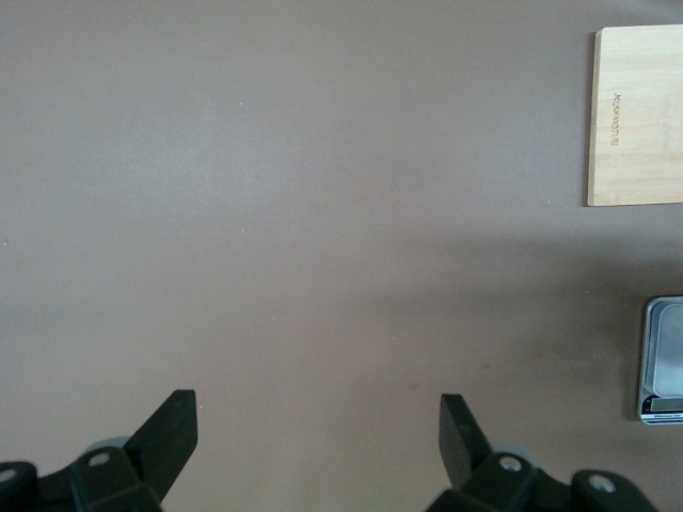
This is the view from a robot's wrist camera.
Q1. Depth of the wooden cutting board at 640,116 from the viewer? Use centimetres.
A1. 58 cm.

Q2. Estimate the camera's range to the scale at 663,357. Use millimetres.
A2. 602 mm.

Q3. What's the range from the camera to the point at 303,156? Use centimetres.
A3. 59 cm.

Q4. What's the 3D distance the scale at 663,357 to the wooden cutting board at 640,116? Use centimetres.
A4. 35 cm.

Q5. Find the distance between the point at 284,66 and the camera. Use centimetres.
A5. 57 cm.

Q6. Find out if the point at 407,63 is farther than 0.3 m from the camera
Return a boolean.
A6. True

